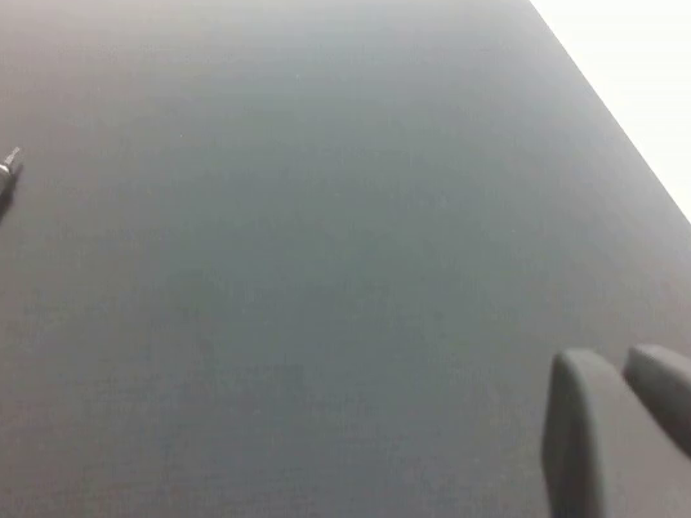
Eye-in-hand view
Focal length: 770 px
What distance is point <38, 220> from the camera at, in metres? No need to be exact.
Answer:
0.32 metres.
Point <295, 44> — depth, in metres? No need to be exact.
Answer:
0.47 metres.
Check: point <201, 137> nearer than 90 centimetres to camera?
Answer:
Yes.
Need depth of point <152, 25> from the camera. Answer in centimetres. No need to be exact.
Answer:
46 centimetres.
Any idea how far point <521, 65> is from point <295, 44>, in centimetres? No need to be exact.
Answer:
14 centimetres.
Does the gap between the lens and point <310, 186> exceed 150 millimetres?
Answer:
Yes.
